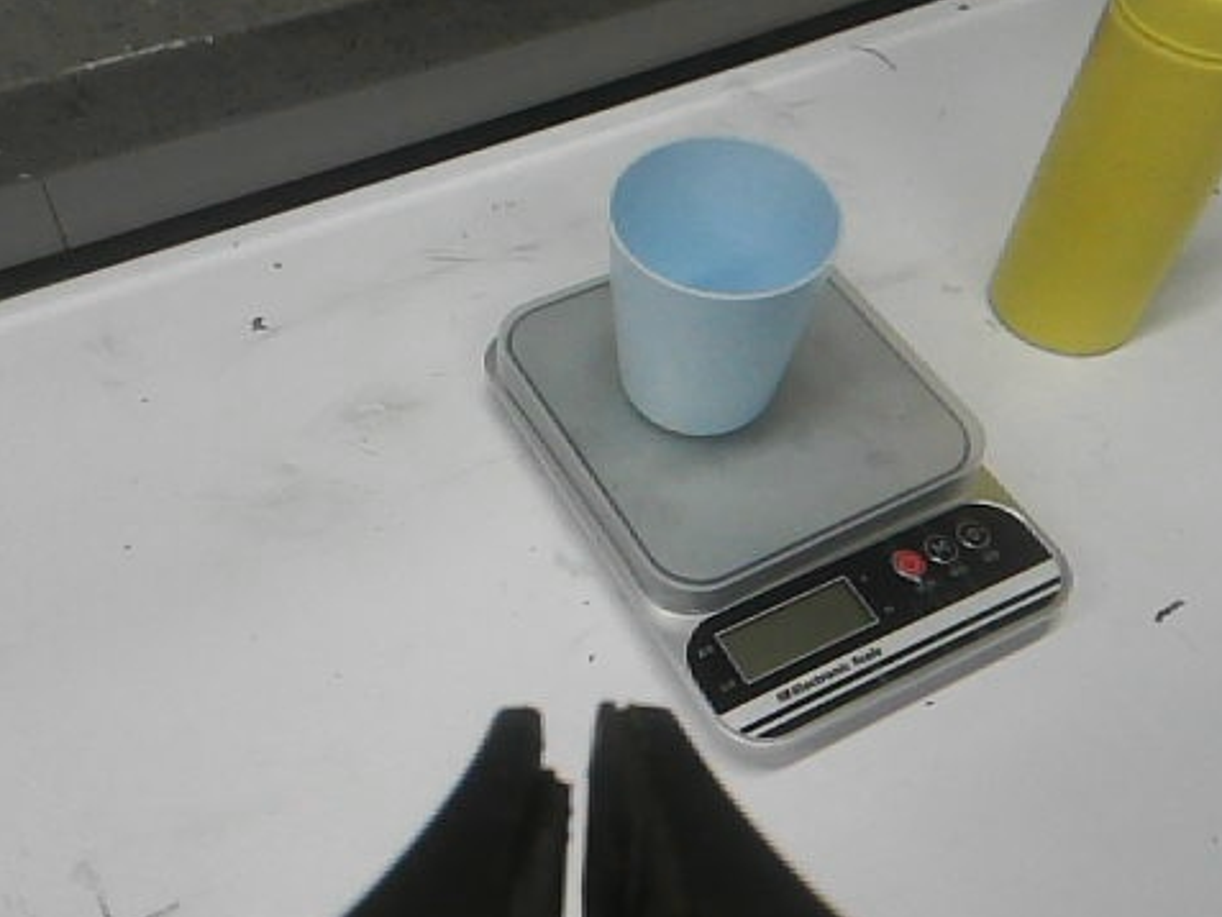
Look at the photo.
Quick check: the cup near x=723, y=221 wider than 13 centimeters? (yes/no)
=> no
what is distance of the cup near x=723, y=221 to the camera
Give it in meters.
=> approx. 0.43 meters
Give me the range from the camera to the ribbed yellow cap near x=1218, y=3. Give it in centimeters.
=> approx. 40 centimeters
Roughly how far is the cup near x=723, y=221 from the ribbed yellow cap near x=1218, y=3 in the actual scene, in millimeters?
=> approx. 168 millimeters
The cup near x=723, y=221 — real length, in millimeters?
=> approx. 98 millimeters
